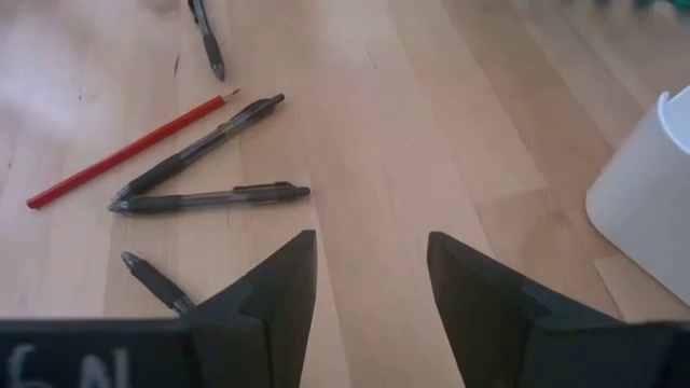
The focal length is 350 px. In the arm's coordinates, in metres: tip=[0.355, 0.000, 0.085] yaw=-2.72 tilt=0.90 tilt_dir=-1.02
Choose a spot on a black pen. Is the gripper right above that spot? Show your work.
Black pen: at (164, 289)
Where the gripper would land: (391, 314)
Error right in the picture: about -0.131 m
Error up in the picture: about 0.015 m
Picture right, in the arm's axes = (cos(yaw), sin(yaw)) = (cos(-2.72), sin(-2.72)) = (-0.912, -0.409)
Picture up, in the arm's axes = (-sin(yaw), cos(yaw)) = (0.409, -0.912)
Move = error right * picture right + error up * picture up = -0.131 * (-0.912, -0.409) + 0.015 * (0.409, -0.912) = (0.126, 0.040) m
New position = tip + move = (0.355, 0.000) + (0.126, 0.040) = (0.481, 0.040) m
Distance to move = sqrt(0.126^2 + 0.040^2) = 0.132 m
Lined up (within 0.02 m)? 0.132 >= 0.02, so no
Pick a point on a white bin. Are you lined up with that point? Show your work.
White bin: at (638, 194)
Where the gripper would land: (391, 314)
Error right in the picture: about 0.113 m
Error up in the picture: about 0.038 m
Picture right, in the arm's axes = (cos(yaw), sin(yaw)) = (cos(-2.72), sin(-2.72)) = (-0.912, -0.409)
Picture up, in the arm's axes = (-sin(yaw), cos(yaw)) = (0.409, -0.912)
Move = error right * picture right + error up * picture up = 0.113 * (-0.912, -0.409) + 0.038 * (0.409, -0.912) = (-0.088, -0.081) m
New position = tip + move = (0.355, 0.000) + (-0.088, -0.081) = (0.267, -0.081) m
Distance to move = sqrt((-0.088)^2 + (-0.081)^2) = 0.120 m
Lined up (within 0.02 m)? 0.120 >= 0.02, so no
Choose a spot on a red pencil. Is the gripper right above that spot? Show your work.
Red pencil: at (92, 171)
Where the gripper would land: (391, 314)
Error right in the picture: about -0.218 m
Error up in the picture: about 0.106 m
Picture right, in the arm's axes = (cos(yaw), sin(yaw)) = (cos(-2.72), sin(-2.72)) = (-0.912, -0.409)
Picture up, in the arm's axes = (-sin(yaw), cos(yaw)) = (0.409, -0.912)
Move = error right * picture right + error up * picture up = -0.218 * (-0.912, -0.409) + 0.106 * (0.409, -0.912) = (0.242, -0.008) m
New position = tip + move = (0.355, 0.000) + (0.242, -0.008) = (0.597, -0.008) m
Distance to move = sqrt(0.242^2 + (-0.008)^2) = 0.242 m
Lined up (within 0.02 m)? 0.242 >= 0.02, so no
